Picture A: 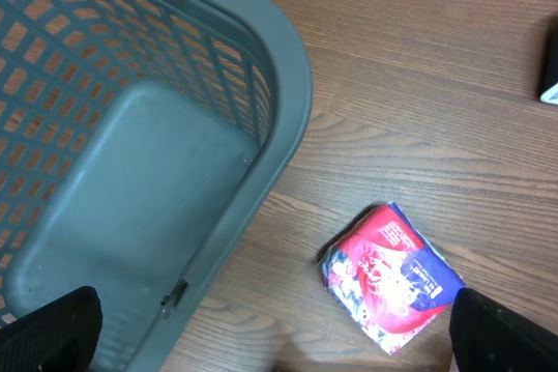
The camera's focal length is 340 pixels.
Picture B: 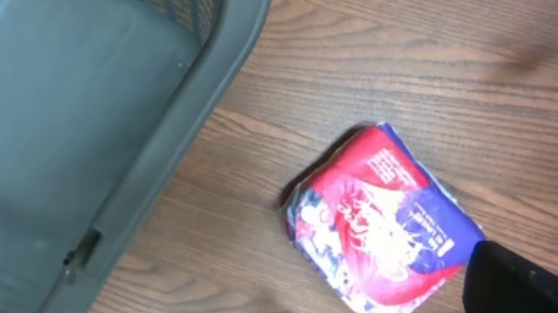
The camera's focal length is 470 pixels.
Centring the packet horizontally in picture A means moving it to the left.
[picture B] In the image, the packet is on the right.
